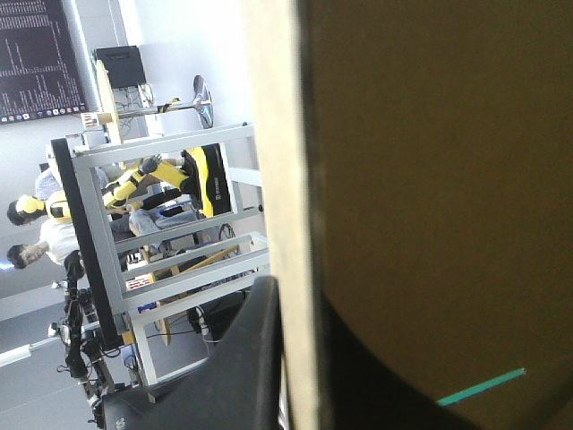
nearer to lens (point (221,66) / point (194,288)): point (194,288)
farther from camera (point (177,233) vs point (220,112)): point (220,112)
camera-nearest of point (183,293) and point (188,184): point (183,293)
